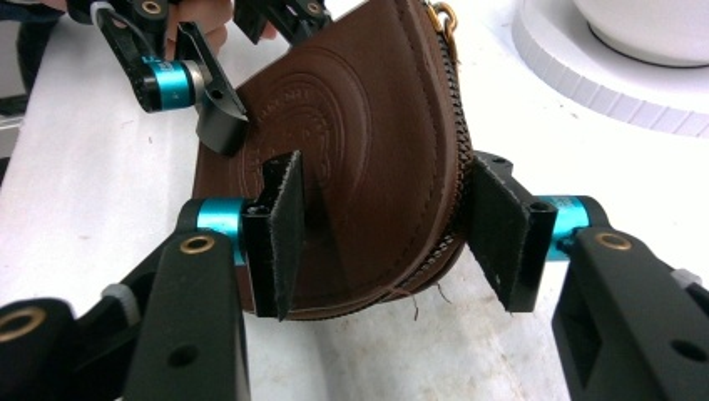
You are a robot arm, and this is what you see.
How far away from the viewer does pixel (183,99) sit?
About 11.8 cm from the camera.
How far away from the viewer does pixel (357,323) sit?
About 13.4 cm from the camera.
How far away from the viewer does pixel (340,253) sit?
About 9.9 cm from the camera.
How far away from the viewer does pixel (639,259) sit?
About 6.5 cm from the camera.
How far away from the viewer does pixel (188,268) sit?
About 6.4 cm from the camera.
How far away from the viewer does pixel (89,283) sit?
About 15.1 cm from the camera.
